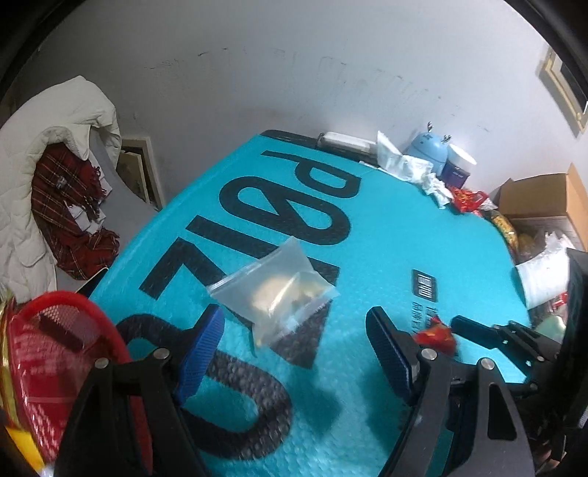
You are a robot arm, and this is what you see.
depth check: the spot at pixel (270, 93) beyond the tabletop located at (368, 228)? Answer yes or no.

Yes.

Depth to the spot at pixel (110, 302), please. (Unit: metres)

0.160 metres or so.

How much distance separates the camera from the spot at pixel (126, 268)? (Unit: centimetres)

About 18.8 centimetres from the camera.

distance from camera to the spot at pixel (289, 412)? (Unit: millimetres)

Somewhere near 137 millimetres.

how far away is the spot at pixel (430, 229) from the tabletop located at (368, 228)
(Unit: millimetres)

Around 121 millimetres, point to point.

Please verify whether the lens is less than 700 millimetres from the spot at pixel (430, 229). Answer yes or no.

Yes.

